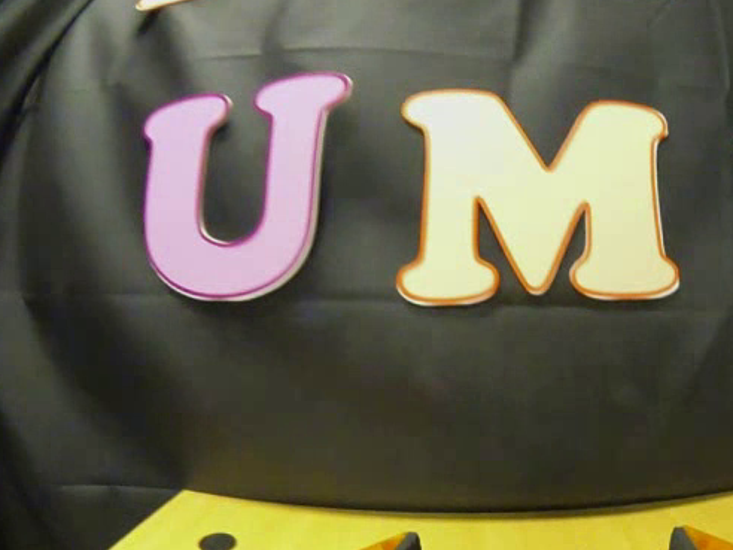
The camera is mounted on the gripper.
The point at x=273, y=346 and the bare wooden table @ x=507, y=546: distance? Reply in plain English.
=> The bare wooden table @ x=507, y=546 lies at a distance from the point at x=273, y=346 of about 39.8 centimeters.
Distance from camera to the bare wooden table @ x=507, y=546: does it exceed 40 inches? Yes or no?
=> no
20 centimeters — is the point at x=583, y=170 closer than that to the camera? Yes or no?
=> no
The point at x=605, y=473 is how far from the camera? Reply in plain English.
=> The estimated depth of the point at x=605, y=473 from the camera is 50.8 centimeters.
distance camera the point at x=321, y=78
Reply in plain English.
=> Seen from the camera, the point at x=321, y=78 lies at a depth of 56.0 centimeters.
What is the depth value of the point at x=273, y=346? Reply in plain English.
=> Relative to the camera, the point at x=273, y=346 sits at a depth of 57.9 centimeters.
